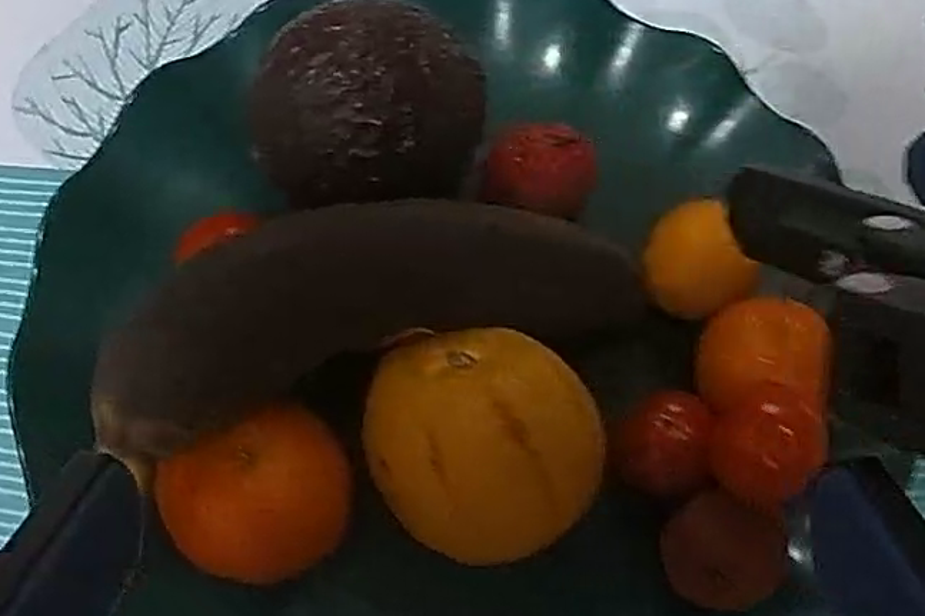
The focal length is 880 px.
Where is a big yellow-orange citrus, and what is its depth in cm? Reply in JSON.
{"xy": [482, 448], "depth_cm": 16.8}
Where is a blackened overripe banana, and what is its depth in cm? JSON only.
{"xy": [358, 302], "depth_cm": 18.5}
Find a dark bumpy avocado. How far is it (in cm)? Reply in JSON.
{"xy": [368, 105], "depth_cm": 20.4}
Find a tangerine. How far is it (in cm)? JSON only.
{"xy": [253, 490], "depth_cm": 17.5}
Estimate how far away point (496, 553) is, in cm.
17.7
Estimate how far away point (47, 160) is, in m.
0.248
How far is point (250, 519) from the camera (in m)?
0.174
